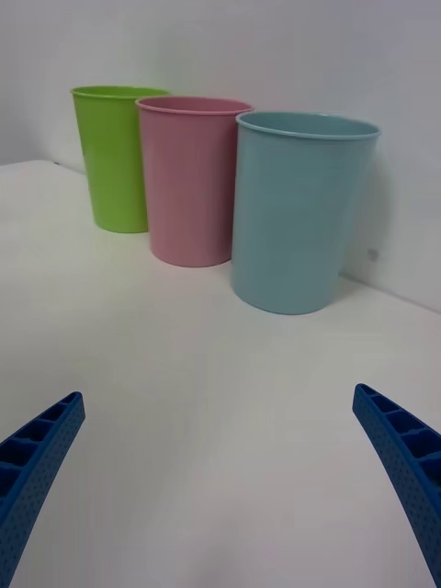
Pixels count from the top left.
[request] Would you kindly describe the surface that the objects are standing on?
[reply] They are standing on a smooth white surface next to a pale wall.
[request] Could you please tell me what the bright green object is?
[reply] It is a round, open-topped container that looks like a small bin or cup.
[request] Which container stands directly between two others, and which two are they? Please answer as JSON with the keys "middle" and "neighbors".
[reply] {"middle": "pink container", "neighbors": ["green container", "light blue container"]}
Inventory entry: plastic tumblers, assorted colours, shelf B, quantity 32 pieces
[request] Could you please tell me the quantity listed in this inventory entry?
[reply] The listed quantity is 32 pieces.
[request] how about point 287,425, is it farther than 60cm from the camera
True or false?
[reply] False
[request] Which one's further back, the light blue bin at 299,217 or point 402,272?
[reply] Point 402,272 is the farther one.
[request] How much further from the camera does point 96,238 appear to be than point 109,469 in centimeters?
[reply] Something like 34cm.
